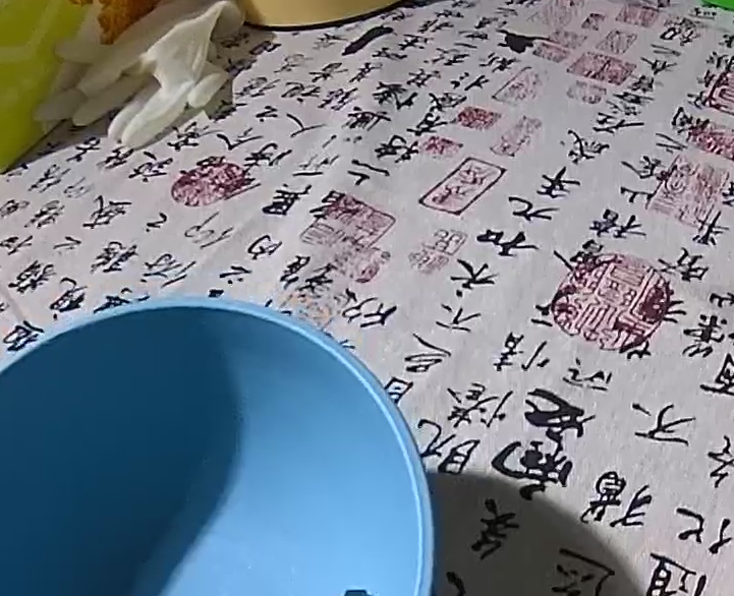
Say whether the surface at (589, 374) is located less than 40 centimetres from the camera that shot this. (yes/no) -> yes
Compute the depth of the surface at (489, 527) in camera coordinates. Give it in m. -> 0.23 metres
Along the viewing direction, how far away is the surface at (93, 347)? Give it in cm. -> 20 centimetres
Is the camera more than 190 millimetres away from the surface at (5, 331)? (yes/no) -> yes
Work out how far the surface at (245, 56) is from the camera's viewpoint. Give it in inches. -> 20 inches
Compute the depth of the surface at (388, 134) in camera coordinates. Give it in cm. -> 40 centimetres
